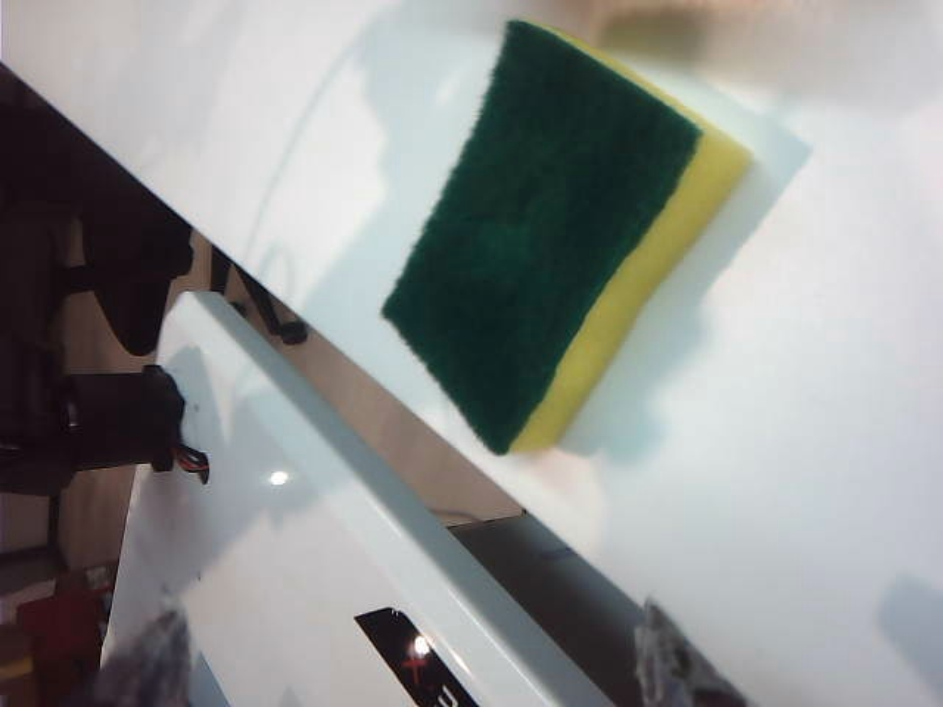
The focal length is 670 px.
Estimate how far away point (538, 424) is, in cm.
19.0
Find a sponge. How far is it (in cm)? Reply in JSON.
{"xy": [587, 180], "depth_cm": 16.7}
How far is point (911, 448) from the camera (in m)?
0.140
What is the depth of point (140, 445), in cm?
42.7
